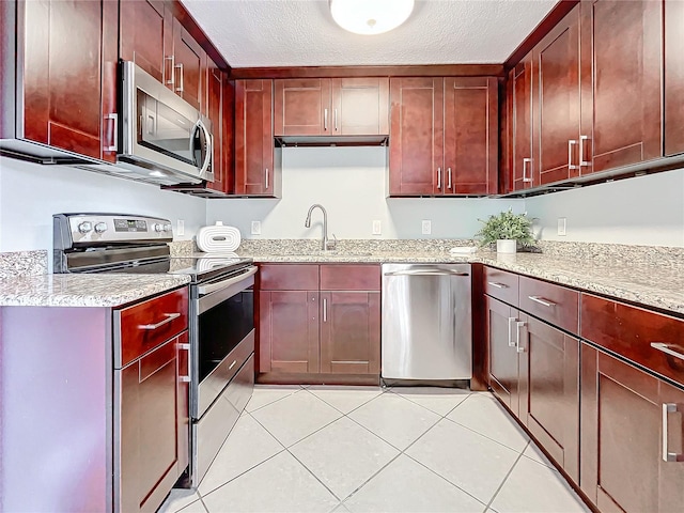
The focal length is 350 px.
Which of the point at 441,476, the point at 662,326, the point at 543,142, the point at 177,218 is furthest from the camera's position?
the point at 177,218

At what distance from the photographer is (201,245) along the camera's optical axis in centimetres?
256

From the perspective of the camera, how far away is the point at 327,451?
164 centimetres

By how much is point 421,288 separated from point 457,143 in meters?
1.08

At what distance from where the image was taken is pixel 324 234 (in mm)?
2758

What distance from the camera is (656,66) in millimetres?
1280

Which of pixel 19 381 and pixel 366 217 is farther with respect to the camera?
pixel 366 217

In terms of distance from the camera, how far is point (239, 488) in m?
1.40

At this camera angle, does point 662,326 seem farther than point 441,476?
No

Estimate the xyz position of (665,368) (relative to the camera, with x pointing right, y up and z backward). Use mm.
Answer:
(856, -296, -927)

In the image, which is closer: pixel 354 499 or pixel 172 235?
pixel 354 499

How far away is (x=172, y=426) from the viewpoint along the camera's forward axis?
4.13 ft

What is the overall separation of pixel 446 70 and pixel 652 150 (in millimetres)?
1504

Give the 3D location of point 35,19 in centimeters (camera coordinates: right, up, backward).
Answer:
(-91, 70, -104)

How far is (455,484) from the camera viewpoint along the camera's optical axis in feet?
4.67

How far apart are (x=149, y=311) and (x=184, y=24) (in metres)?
1.64

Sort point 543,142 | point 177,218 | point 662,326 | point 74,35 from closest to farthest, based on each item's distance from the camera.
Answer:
1. point 662,326
2. point 74,35
3. point 543,142
4. point 177,218

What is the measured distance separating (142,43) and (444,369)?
2366 mm

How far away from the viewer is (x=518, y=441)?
1.71m

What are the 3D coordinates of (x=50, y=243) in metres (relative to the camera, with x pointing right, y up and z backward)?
(-1.19, 0.05, -1.44)

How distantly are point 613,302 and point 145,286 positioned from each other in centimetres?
148

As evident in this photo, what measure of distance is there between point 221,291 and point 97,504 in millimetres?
858

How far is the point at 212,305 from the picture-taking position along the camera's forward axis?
60.1 inches
